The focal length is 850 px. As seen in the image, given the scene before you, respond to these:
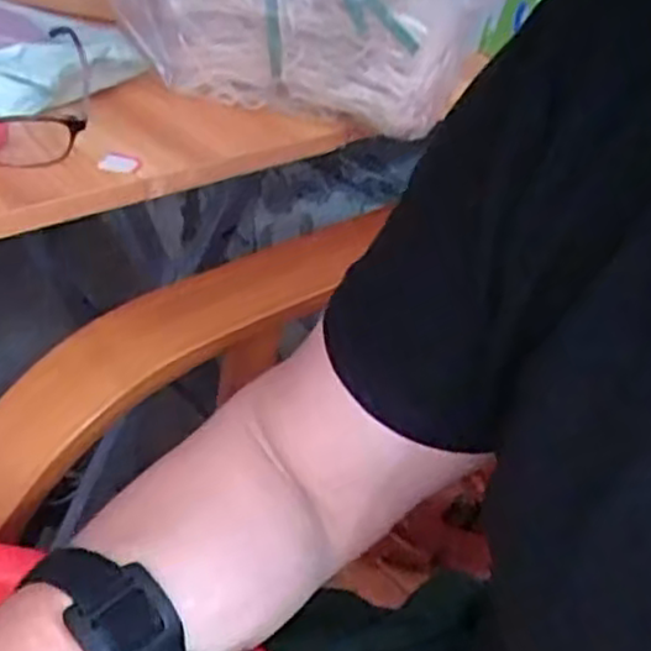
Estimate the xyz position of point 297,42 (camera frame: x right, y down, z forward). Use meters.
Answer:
(-0.019, -0.187, 0.546)

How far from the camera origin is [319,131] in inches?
22.70

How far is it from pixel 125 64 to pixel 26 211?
0.180 metres

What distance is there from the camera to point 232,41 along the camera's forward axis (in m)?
0.585

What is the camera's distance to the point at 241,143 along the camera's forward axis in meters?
0.544

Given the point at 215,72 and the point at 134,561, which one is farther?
the point at 215,72

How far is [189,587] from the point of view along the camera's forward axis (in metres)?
0.341

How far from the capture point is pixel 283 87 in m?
0.571

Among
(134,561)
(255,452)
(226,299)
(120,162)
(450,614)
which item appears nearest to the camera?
(134,561)

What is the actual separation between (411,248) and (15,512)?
1.006ft

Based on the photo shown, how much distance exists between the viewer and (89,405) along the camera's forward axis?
1.666 feet

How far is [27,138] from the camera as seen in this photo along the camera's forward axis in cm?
49.5

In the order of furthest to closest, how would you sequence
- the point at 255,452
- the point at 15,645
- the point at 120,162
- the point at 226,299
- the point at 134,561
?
1. the point at 226,299
2. the point at 120,162
3. the point at 255,452
4. the point at 134,561
5. the point at 15,645

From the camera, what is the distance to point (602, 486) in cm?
24.6

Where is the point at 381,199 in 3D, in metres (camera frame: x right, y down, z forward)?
(0.077, -0.177, 1.185)

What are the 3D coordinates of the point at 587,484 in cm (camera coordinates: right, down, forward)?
(7.4, 4.4, 25.1)

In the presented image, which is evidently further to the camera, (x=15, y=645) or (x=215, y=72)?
(x=215, y=72)

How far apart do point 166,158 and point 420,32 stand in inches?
7.40

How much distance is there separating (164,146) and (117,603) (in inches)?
11.71

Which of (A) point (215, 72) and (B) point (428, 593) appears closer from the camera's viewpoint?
(B) point (428, 593)

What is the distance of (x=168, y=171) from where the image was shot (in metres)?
0.499

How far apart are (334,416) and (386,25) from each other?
292 mm

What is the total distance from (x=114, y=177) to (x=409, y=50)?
215 millimetres
